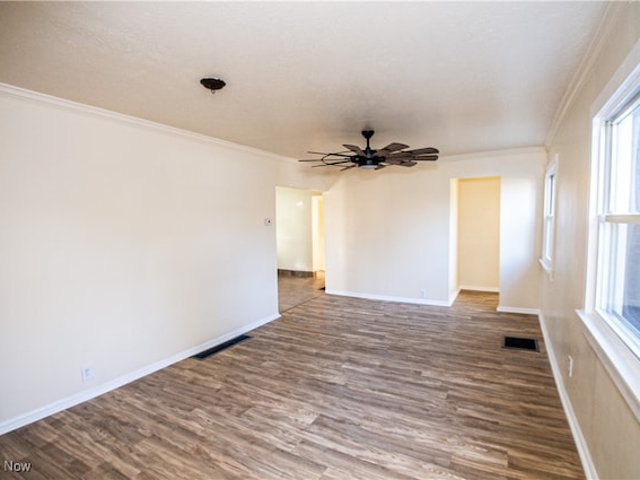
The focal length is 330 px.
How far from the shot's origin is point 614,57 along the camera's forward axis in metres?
1.63

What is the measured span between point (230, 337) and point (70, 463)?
2.27m

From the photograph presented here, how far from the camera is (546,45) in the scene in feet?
6.27

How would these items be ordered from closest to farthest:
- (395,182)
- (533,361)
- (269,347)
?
1. (533,361)
2. (269,347)
3. (395,182)

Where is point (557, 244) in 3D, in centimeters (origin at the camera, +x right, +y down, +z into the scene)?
(237, 5, 325)

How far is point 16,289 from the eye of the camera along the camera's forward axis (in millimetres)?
2579

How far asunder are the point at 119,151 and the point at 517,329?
16.8ft

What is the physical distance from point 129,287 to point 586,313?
12.2 ft

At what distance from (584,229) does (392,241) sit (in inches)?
155

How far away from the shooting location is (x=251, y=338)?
173 inches

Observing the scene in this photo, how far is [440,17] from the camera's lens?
5.39 ft

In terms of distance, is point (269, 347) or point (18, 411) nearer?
point (18, 411)

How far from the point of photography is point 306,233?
8866 millimetres

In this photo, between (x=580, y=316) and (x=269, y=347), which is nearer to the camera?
(x=580, y=316)

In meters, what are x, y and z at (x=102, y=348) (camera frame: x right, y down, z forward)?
(-1.99, 0.99, 3.10)

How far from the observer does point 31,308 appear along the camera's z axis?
2.66 metres

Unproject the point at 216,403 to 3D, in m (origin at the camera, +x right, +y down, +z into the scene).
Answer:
(-0.88, 1.39, 2.84)

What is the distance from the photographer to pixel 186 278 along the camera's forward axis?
386 centimetres

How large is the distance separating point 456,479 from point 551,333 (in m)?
2.34

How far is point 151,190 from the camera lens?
11.3 feet

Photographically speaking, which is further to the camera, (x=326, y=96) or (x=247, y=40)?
(x=326, y=96)

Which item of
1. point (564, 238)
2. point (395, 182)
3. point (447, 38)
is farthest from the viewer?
point (395, 182)

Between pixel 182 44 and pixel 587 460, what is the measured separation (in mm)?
3347
